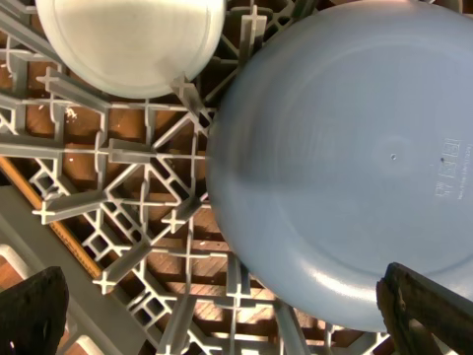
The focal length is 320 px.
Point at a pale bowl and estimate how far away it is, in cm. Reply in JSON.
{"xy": [131, 44], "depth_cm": 17.6}
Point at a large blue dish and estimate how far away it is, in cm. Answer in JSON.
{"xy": [378, 157], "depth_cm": 15.6}
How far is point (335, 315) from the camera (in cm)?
17.1
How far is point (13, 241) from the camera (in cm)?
21.4
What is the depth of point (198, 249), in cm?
25.7
